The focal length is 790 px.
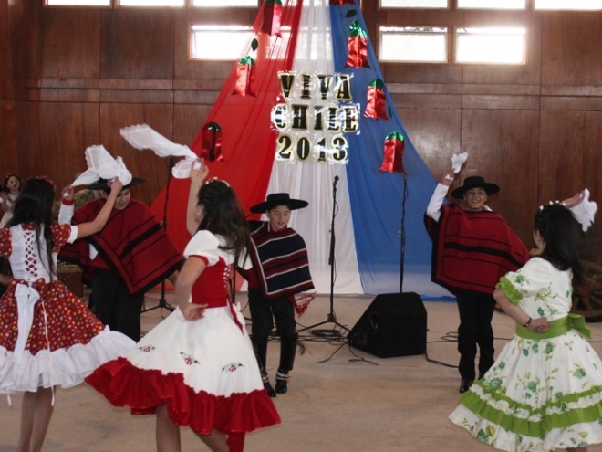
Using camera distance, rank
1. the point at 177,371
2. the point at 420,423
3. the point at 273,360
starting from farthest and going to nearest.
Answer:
the point at 273,360, the point at 420,423, the point at 177,371

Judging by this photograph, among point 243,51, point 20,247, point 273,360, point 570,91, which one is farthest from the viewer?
point 570,91

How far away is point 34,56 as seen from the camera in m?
10.9

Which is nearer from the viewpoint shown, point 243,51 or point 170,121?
point 243,51

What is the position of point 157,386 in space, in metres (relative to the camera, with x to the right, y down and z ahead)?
(-0.57, 0.63, 3.10)

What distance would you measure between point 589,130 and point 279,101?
4373 millimetres

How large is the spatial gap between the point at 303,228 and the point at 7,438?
5.18 m

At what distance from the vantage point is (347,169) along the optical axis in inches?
357

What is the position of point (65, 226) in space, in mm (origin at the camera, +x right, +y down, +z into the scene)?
(-1156, 0, 3856)

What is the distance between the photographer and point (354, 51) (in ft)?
29.4

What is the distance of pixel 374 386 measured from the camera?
5553 mm

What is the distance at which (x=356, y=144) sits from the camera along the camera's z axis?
9.07 meters

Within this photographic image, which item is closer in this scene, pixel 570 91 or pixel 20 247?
pixel 20 247

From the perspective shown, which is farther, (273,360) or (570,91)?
(570,91)

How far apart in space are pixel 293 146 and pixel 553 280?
233 inches

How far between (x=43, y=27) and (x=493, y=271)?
8.01 m

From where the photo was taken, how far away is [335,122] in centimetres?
912

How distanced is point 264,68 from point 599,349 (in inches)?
184

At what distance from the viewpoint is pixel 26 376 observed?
3622 millimetres

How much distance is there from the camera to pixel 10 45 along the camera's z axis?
1051 cm

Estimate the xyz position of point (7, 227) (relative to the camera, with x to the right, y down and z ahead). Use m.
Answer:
(-1.41, 0.01, 3.79)

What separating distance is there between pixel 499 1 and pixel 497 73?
973 mm

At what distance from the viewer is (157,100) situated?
35.6 ft
